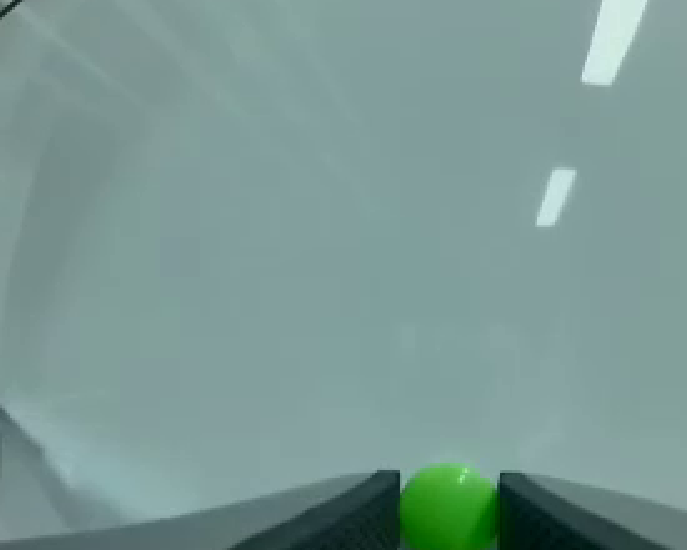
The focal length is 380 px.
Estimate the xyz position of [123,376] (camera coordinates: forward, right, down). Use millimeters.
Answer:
(156, -95, 42)

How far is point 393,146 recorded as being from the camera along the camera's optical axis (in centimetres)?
13.5

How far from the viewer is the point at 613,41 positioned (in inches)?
4.54

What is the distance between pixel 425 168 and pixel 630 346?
0.09 metres

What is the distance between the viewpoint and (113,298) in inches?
6.60

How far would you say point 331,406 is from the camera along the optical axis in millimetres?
120

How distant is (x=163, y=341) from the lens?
0.15m

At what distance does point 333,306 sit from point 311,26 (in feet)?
0.47

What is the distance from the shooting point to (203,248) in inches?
6.03

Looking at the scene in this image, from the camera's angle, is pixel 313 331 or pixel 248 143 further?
pixel 248 143

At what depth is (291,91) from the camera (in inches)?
6.43

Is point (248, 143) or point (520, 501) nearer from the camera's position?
point (520, 501)

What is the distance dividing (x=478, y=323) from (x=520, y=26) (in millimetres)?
130

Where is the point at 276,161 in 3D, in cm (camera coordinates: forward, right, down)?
(15.3, -2.8, -4.5)

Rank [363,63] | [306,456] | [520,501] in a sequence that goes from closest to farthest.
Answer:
[520,501] → [306,456] → [363,63]

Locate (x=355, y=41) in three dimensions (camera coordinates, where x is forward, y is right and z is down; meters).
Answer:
(0.161, 0.001, -0.108)

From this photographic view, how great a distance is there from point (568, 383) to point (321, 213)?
0.10m

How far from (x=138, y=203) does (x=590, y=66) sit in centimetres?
20.5

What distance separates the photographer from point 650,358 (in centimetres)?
8.6

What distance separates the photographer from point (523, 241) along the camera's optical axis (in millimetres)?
109

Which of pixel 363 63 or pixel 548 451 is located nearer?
pixel 548 451

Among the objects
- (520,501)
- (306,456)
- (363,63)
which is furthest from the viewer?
(363,63)

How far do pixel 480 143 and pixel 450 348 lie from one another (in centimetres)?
7.2
